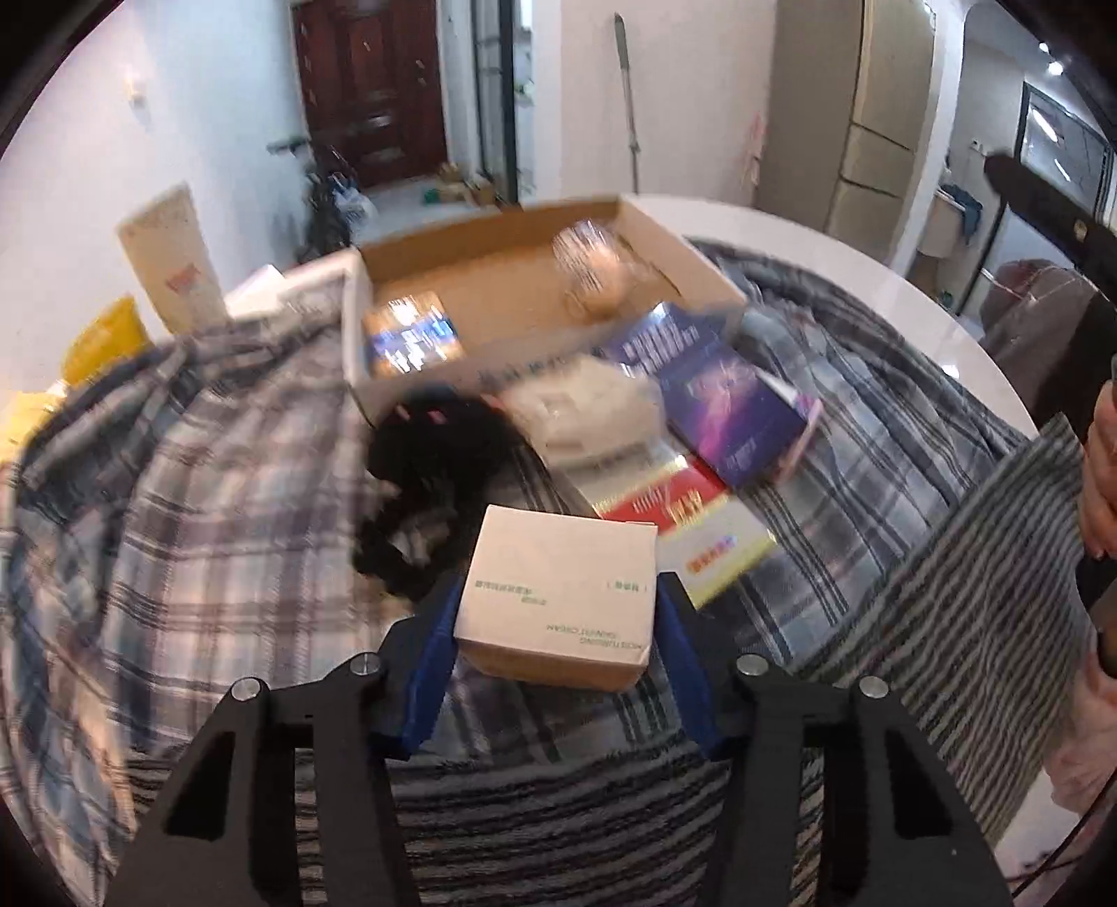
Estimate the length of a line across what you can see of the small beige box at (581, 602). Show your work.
Physical size ≈ 4.9 cm
Opposite edges: (464, 588), (654, 611)
Size in the image = √((654 - 464)² + (611 - 588)²) = 191 px
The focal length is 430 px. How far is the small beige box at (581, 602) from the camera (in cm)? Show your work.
Depth = focal length · physical size / size in the image = 430 · 4.9 / 191 = 11.0 cm
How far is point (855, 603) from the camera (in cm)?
15.5
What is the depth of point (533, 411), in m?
0.170
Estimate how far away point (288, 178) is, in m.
1.865
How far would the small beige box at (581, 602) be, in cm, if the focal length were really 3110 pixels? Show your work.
Depth = focal length · physical size / size in the image = 3110 · 4.9 / 191 = 79.8 cm
